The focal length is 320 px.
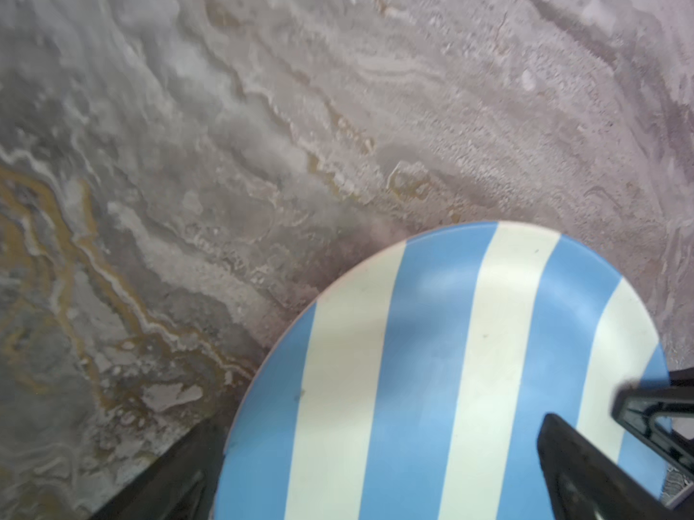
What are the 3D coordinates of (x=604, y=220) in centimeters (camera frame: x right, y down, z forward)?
(17.4, -2.5, 20.0)

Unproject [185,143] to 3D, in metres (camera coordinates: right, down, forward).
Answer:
(-0.050, -0.035, 0.108)

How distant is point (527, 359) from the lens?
140 mm

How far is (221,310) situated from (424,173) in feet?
0.32

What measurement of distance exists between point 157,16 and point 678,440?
0.27 metres

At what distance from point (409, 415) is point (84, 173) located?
134 millimetres

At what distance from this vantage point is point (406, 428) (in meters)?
0.13

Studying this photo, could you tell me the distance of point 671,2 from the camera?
21.3 centimetres

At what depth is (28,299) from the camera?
9.8 cm

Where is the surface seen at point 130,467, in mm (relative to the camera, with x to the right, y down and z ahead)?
(-66, 60, 111)

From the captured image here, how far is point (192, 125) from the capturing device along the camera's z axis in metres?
0.11

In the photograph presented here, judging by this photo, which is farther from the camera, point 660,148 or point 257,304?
point 660,148

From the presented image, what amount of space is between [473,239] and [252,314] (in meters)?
0.09

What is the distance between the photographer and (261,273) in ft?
0.40

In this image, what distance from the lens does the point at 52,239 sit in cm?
9.9

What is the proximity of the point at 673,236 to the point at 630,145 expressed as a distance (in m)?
0.10

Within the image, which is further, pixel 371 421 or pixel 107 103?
pixel 371 421

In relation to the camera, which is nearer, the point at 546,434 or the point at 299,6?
the point at 546,434

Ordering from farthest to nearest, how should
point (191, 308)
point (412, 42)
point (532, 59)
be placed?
1. point (532, 59)
2. point (412, 42)
3. point (191, 308)

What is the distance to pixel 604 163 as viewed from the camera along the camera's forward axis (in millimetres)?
195

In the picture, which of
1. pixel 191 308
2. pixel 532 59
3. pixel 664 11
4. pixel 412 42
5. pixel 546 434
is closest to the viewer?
pixel 546 434

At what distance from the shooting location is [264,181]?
0.12 m

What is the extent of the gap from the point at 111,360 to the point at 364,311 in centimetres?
7.8
